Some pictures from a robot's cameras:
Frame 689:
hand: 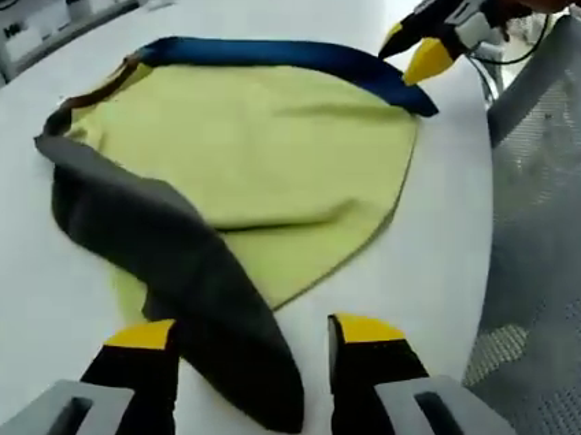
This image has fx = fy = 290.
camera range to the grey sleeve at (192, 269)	148 millimetres.
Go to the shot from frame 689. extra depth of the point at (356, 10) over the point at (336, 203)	326 millimetres.
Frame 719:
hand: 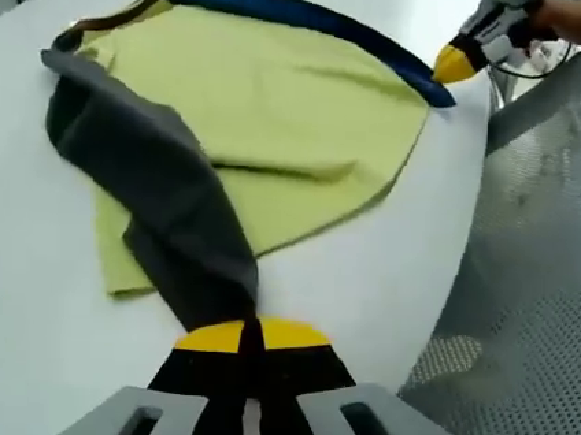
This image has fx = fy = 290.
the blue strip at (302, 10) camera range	281 millimetres.
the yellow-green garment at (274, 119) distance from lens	200 millimetres.
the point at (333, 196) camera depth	173 millimetres.
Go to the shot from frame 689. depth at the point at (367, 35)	404 millimetres.
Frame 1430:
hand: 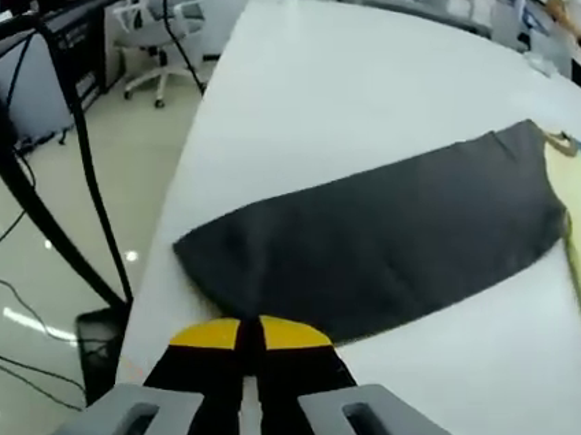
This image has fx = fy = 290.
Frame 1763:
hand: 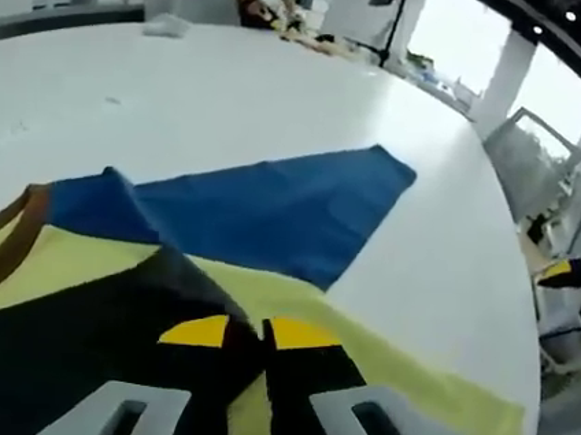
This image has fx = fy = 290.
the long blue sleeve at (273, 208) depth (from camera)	238 millimetres.
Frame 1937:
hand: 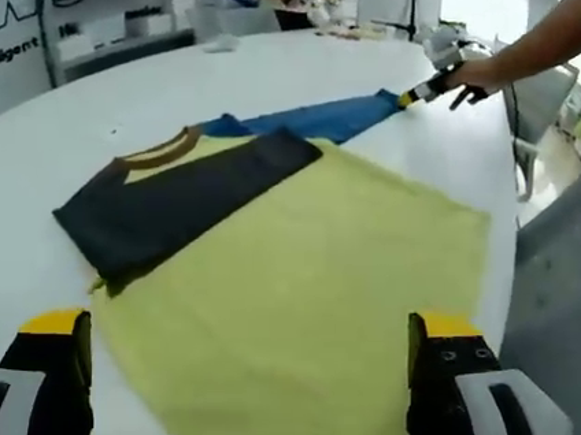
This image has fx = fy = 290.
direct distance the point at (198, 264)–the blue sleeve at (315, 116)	334 millimetres.
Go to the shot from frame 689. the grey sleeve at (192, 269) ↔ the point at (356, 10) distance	643 millimetres.
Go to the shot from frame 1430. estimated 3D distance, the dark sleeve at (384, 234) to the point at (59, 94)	1849 millimetres.
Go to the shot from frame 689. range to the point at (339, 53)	278 millimetres.
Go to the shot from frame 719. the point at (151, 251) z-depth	134 millimetres.
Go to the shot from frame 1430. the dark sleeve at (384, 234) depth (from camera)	160 millimetres.
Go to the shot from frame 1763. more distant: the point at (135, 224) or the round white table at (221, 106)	The round white table at (221, 106).
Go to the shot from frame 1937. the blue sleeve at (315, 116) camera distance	466 millimetres.
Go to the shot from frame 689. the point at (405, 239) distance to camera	174 millimetres.
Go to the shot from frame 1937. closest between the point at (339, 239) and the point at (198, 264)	The point at (198, 264).
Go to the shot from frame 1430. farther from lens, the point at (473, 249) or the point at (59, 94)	The point at (59, 94).
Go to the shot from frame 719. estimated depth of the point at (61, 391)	91 millimetres.
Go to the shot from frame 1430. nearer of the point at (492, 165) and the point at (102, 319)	The point at (492, 165).
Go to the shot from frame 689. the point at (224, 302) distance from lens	141 millimetres.
